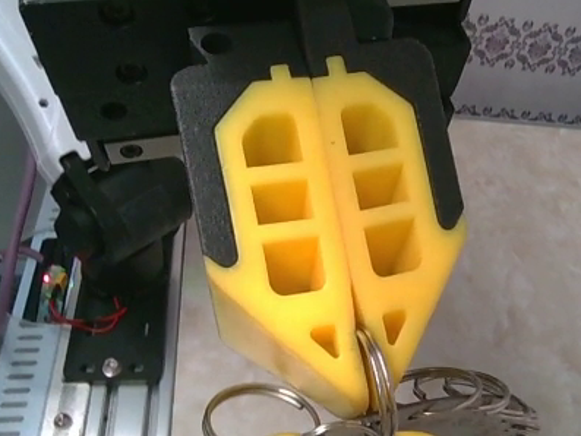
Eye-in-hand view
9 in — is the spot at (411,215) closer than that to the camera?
yes

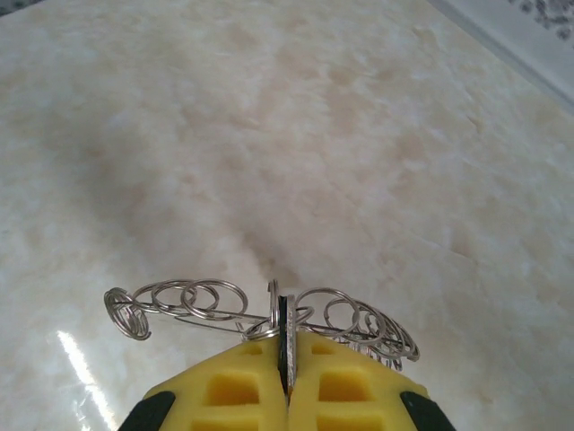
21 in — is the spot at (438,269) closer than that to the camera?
yes

